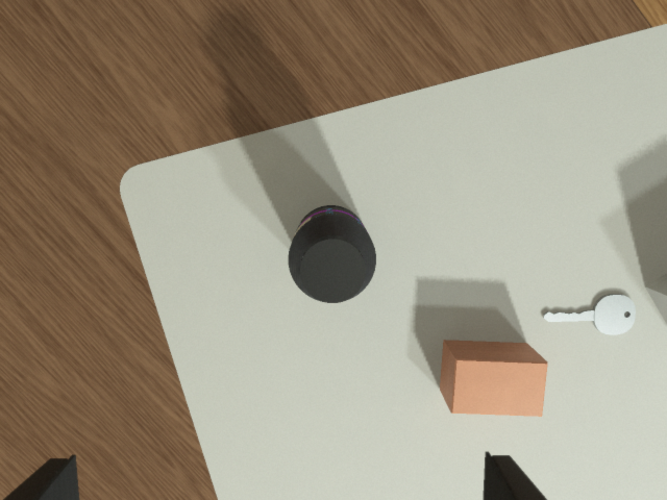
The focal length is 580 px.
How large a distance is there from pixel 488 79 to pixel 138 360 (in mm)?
279

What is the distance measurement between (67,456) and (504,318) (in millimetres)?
299

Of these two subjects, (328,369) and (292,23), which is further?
(328,369)

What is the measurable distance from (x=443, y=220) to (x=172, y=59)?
7.44 inches

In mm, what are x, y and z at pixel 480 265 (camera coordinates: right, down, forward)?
(93, 9, 363)

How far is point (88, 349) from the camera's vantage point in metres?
0.369

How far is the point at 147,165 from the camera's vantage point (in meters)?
0.351

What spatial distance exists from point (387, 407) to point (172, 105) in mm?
232

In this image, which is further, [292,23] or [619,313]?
[619,313]

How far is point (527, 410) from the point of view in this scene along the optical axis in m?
0.340

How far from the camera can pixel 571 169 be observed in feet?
1.162

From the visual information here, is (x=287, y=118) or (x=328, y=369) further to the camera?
(x=328, y=369)

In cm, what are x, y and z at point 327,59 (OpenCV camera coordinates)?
(-0.3, -11.3, 34.3)

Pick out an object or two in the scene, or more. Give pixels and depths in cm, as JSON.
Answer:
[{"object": "block", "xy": [492, 378], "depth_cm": 33.6}, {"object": "bottle", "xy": [331, 255], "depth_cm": 26.3}, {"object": "key", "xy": [602, 315], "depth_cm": 36.6}]

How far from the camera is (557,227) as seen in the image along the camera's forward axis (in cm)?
36.0

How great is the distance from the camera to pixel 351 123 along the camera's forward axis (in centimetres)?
34.8

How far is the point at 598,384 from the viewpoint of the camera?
1.235 ft

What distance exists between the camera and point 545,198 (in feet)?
1.171
